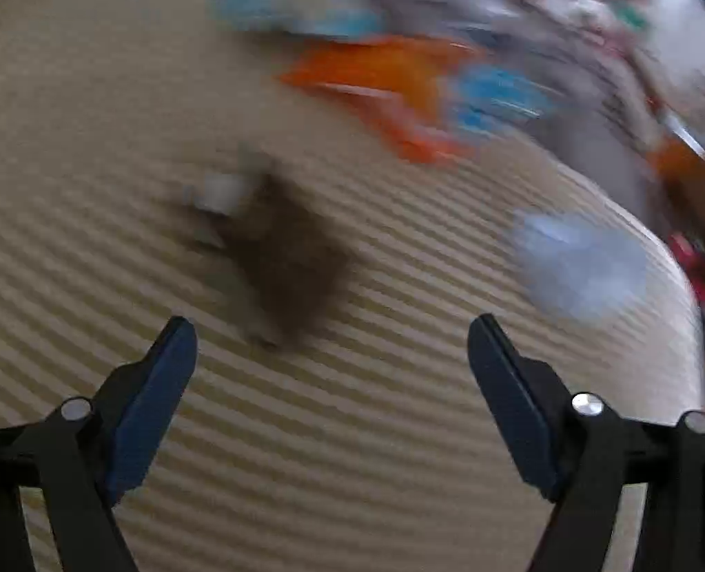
The picture puts the spot at (364, 537) at a depth of 14.8 centimeters.
The spot at (668, 23) has a depth from the camera of 214.8 centimeters.
Relative to the camera, the spot at (418, 32) sits at a depth of 30.2 centimeters.
Seen from the camera, the spot at (375, 211) lies at a depth of 20.7 centimeters.
